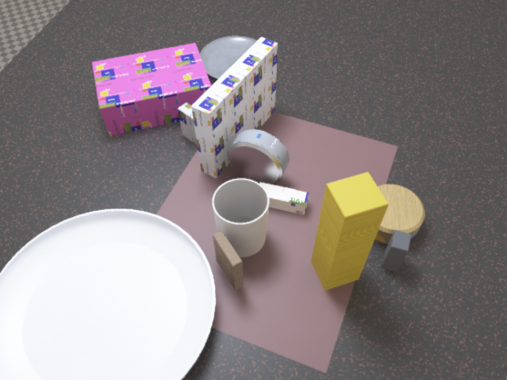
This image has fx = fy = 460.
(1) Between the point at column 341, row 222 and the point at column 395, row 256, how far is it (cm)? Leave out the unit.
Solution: 15
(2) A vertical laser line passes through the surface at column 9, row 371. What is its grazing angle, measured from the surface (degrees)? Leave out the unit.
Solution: 63
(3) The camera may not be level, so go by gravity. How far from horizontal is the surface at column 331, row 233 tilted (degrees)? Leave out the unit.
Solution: 90
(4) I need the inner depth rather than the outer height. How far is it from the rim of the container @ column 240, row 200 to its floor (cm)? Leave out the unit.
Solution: 8
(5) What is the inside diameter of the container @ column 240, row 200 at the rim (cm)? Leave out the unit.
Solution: 7
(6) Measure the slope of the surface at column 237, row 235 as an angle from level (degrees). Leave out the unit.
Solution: 88
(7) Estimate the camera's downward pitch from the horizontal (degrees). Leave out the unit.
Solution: 52
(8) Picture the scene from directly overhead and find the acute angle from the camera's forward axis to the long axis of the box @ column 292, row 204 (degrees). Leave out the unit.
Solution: 74
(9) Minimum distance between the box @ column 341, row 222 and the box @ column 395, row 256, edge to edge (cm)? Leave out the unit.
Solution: 4
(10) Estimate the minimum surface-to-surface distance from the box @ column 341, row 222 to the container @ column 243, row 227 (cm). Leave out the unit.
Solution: 7
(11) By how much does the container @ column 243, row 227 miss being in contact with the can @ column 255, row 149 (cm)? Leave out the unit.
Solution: 6
